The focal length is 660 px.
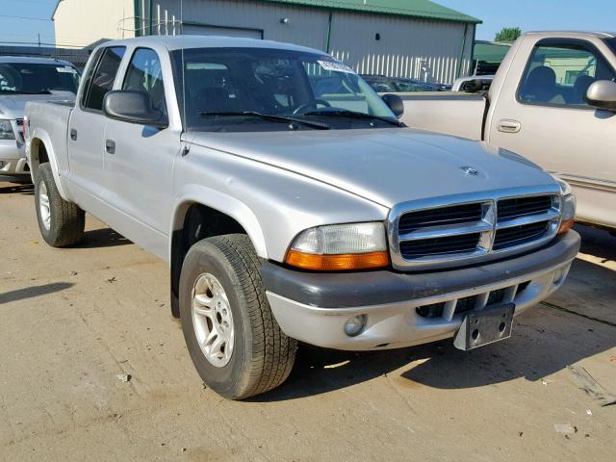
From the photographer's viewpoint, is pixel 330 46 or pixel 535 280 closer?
pixel 535 280

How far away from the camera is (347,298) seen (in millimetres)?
2693

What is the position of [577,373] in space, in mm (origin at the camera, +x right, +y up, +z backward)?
(1548, -820, -3760)

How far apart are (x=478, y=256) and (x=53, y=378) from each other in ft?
7.68

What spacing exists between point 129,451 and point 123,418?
0.30 meters

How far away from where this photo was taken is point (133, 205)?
4.23 m

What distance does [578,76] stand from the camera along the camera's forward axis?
5.69 m

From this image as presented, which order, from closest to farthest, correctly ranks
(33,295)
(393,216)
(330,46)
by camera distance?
(393,216), (33,295), (330,46)

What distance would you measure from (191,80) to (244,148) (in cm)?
89

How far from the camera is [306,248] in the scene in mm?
2750

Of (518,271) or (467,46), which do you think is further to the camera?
(467,46)

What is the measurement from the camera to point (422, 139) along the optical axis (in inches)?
149

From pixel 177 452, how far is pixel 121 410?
1.60 ft

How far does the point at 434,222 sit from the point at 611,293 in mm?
2960

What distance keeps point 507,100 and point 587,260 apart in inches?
65.2

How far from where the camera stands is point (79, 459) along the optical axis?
2.86 metres

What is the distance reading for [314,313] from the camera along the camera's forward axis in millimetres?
2711

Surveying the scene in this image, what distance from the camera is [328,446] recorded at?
2986 mm

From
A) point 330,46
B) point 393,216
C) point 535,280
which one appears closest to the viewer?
point 393,216

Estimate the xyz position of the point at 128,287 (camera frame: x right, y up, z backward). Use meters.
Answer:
(-1.38, -0.43, -5.04)

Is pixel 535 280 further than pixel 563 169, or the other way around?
pixel 563 169

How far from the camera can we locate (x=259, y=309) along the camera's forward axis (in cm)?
297

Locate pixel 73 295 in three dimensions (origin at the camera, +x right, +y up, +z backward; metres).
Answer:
(-1.73, -0.48, -4.84)
